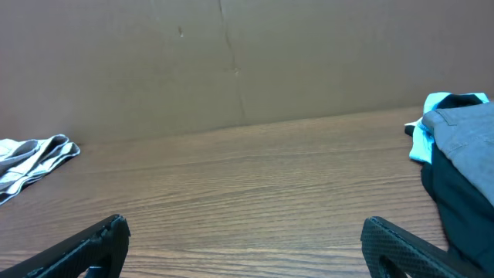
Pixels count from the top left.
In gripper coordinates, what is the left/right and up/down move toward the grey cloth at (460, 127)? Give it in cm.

32.1 centimeters to the right, then 6.8 centimeters down

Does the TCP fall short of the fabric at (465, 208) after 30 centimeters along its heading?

no

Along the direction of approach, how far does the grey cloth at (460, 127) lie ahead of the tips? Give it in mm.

275 millimeters

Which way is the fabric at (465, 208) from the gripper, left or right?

right

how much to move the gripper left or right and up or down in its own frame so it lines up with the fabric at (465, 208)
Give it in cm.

23.9 centimeters to the right, then 11.0 centimeters down

